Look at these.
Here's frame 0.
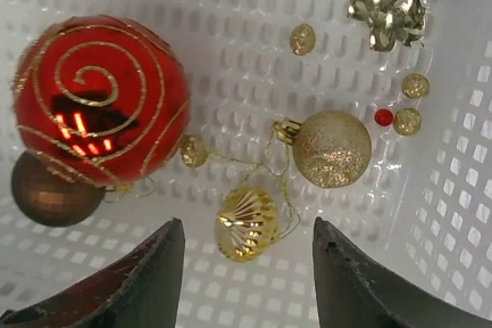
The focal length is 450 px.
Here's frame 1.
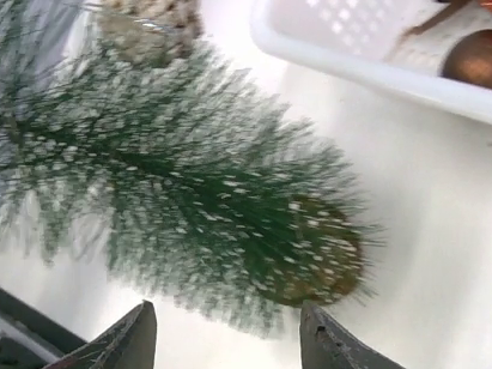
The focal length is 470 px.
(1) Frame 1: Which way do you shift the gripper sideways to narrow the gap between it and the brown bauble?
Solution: right
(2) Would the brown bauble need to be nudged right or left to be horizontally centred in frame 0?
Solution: right
